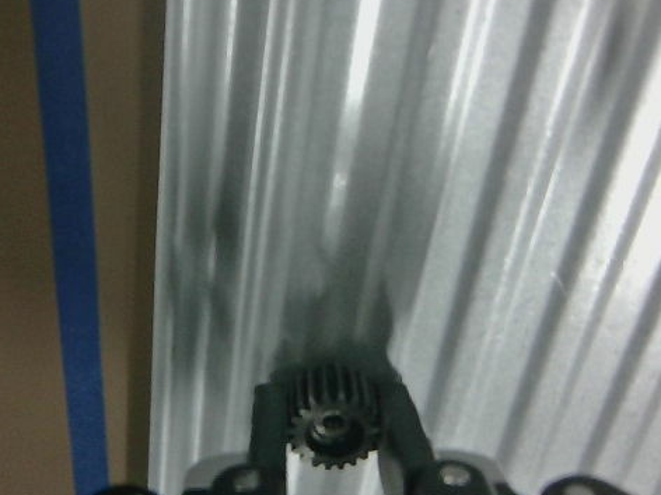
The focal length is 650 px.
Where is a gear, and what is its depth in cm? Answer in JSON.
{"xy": [334, 411], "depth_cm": 14.4}
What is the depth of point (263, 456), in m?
0.12
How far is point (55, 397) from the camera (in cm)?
16.6
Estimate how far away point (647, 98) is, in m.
0.12
